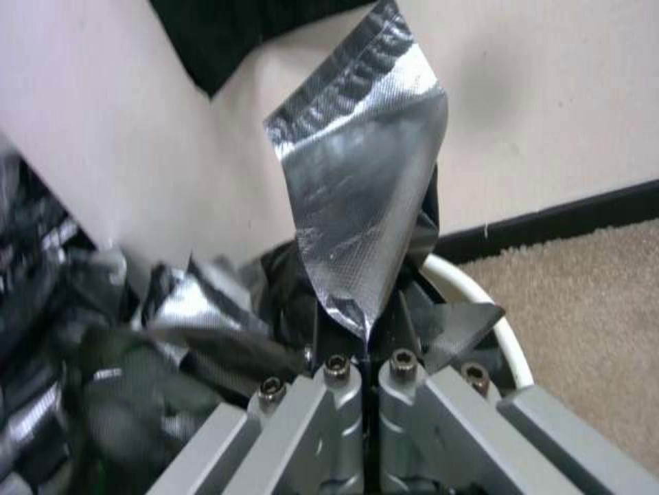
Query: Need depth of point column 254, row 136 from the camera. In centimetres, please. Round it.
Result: 55 centimetres
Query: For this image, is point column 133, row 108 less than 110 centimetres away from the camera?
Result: Yes
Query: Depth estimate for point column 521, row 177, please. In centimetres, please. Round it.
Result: 54 centimetres
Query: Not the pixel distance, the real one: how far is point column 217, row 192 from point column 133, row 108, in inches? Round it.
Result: 7 inches
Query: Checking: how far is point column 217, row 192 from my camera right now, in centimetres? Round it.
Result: 62 centimetres
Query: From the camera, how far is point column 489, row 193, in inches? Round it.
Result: 22 inches
